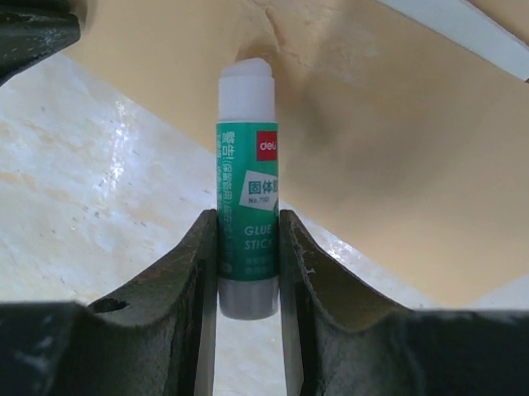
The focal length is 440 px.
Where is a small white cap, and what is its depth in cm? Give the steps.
Position in the image: (246, 83)
Edge pixels: (246, 59), (246, 121)
Apparent span = 121 - 59 = 62 px
Physical span: about 1.9 cm
Depth = focal length * physical span / apparent span = 440 * 1.9 / 62 = 13.5 cm
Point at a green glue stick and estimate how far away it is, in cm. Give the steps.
Position in the image: (246, 128)
Edge pixels: (247, 59), (247, 319)
Apparent span = 319 - 59 = 260 px
Physical span: about 7.7 cm
Depth = focal length * physical span / apparent span = 440 * 7.7 / 260 = 13.0 cm
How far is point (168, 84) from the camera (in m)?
0.161
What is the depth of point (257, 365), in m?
0.248
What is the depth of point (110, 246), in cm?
23.8
